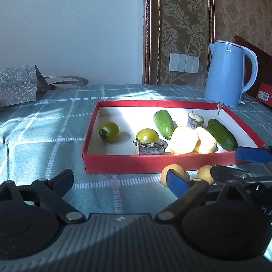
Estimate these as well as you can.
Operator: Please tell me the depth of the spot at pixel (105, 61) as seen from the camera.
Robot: Estimated at 0.645 meters.
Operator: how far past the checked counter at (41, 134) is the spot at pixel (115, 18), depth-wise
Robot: Something like 0.293 meters.
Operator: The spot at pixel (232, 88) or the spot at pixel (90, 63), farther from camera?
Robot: I think the spot at pixel (90, 63).
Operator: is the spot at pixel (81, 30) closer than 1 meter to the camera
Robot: yes
